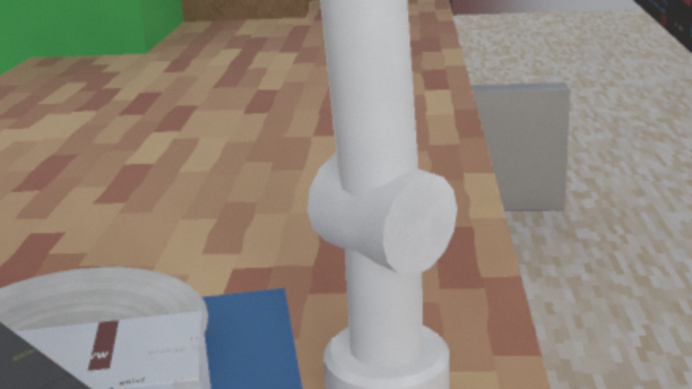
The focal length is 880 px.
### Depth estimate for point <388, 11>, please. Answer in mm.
428

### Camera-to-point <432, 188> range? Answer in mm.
470

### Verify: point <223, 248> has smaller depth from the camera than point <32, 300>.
No

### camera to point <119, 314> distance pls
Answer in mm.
636

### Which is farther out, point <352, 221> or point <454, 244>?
point <454, 244>

